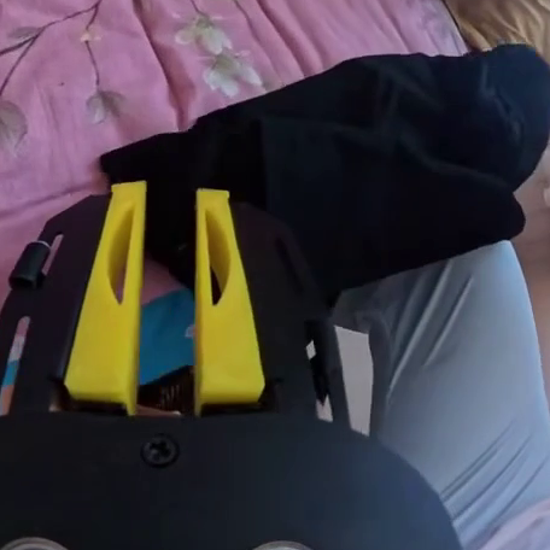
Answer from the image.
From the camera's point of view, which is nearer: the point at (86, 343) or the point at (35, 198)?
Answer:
The point at (86, 343)
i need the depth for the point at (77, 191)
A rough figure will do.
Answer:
17 centimeters
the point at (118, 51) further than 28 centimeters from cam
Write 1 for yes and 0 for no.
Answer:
0
